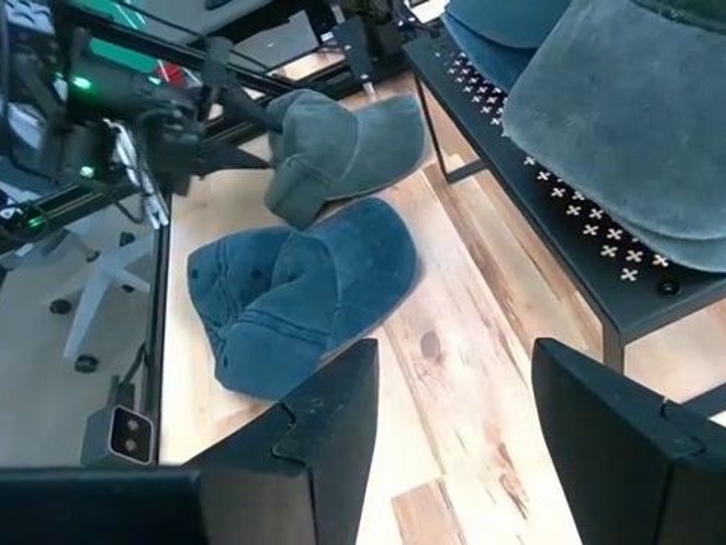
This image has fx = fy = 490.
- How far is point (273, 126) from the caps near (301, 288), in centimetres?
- The estimated distance from the caps near (301, 288) to point (273, 126) is 22.3cm.
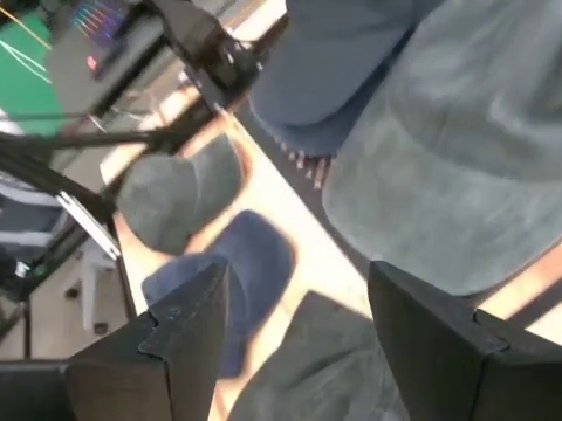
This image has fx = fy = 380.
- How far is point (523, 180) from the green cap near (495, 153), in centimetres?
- The estimated distance from the green cap near (495, 153) to point (523, 180) is 2.0cm.
